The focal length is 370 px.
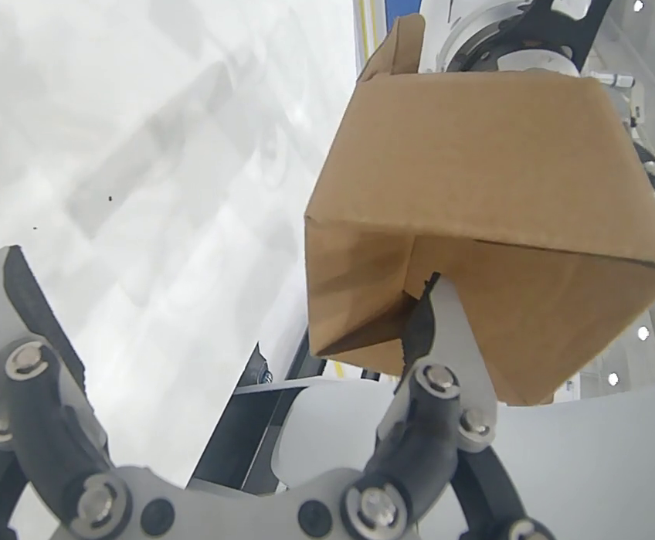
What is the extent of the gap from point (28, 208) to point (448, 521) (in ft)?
1.462

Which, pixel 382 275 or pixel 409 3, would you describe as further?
pixel 409 3

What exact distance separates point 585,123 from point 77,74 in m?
0.197

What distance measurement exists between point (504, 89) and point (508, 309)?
0.069 metres

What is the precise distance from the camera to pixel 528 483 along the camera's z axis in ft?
1.250

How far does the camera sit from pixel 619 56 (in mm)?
5690

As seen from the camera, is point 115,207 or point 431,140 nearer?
point 431,140

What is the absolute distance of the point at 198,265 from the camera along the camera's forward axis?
0.874 ft

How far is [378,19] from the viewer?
2.891 metres

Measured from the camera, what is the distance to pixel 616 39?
573.6 cm

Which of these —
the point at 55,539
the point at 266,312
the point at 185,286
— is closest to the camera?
the point at 55,539

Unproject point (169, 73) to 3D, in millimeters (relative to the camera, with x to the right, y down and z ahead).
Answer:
(-95, -122, 208)

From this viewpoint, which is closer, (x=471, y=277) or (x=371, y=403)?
(x=471, y=277)

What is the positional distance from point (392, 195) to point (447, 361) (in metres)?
0.044

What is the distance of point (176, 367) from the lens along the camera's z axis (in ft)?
0.839

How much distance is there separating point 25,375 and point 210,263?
8.78 inches

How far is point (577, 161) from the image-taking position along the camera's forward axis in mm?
106

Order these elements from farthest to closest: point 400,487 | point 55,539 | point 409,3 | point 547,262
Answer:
1. point 409,3
2. point 547,262
3. point 400,487
4. point 55,539

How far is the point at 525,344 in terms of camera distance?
0.417ft

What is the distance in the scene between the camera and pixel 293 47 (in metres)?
0.378

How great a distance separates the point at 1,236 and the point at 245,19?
0.256 metres

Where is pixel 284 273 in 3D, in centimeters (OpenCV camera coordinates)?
(-5.1, 0.5, 44.3)

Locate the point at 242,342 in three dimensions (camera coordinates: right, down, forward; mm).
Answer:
(-81, 71, 356)
